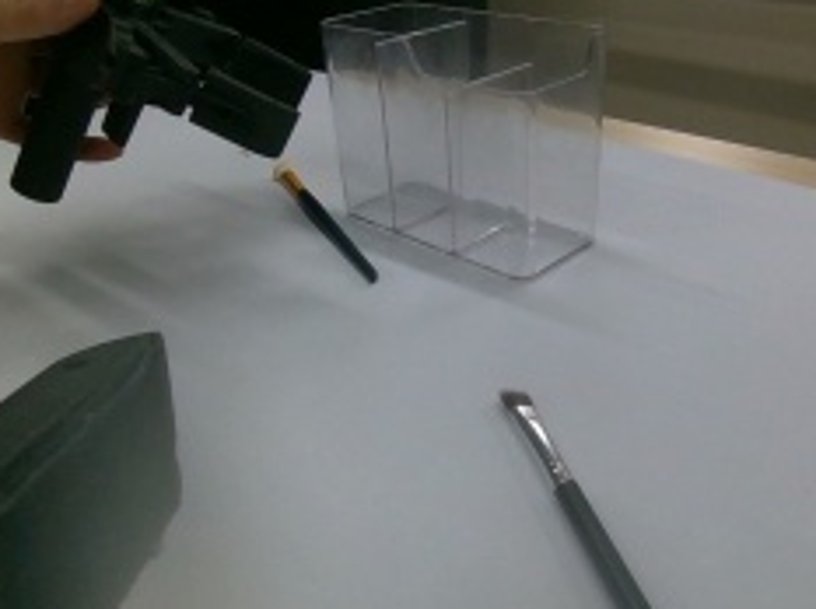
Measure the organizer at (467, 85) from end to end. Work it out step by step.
Physical span ≈ 12.2 cm
Edge pixels: (456, 255), (465, 7)
Span in the image = √((465 - 456)² + (255 - 7)²) = 248 px
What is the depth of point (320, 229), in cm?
39.1
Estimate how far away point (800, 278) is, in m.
0.326
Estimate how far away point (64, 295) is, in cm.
35.0
